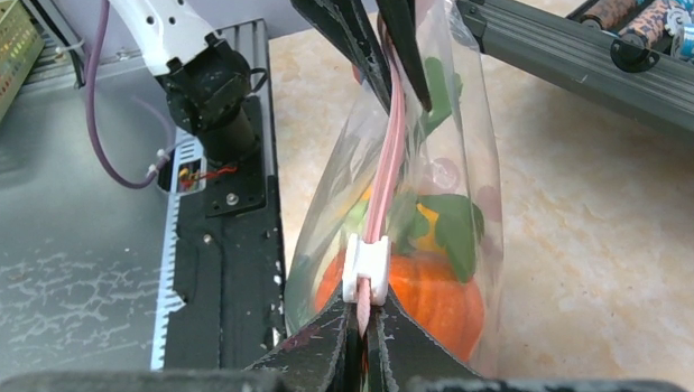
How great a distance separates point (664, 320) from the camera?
37.8cm

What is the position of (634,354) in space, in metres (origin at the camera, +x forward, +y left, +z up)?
(0.367, -0.230, -0.127)

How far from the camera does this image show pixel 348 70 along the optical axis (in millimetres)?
686

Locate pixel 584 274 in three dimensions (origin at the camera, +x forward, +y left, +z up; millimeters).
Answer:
(419, -214, -71)

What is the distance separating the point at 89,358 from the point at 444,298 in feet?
1.356

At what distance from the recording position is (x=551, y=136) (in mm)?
530

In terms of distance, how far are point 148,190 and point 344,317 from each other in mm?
558

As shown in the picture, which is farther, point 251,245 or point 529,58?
point 251,245

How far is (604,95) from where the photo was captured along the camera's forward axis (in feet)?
1.127

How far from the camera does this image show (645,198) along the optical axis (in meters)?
0.454

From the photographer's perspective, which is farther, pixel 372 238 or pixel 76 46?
pixel 76 46

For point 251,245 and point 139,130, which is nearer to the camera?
point 251,245

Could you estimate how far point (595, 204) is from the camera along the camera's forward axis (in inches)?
18.19

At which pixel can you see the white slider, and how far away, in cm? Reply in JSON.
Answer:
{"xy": [364, 266], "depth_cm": 11.6}

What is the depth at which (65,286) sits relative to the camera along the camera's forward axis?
1.749ft

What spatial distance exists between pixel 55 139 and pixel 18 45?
0.825 feet

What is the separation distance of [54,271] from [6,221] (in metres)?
0.133

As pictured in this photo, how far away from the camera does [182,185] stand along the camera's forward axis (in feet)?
1.969
